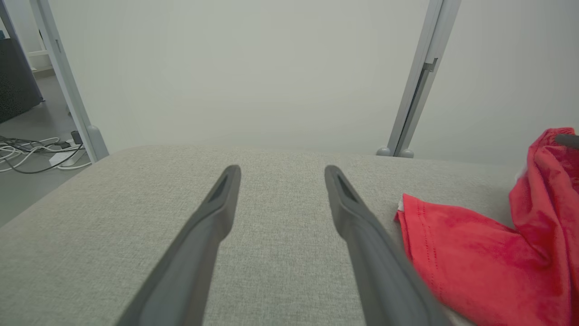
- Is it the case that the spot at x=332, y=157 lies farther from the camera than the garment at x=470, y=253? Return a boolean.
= True
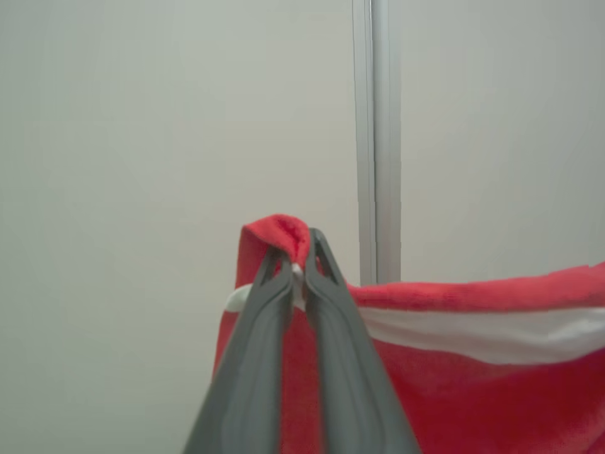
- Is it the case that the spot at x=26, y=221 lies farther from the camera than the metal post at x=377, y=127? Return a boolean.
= False
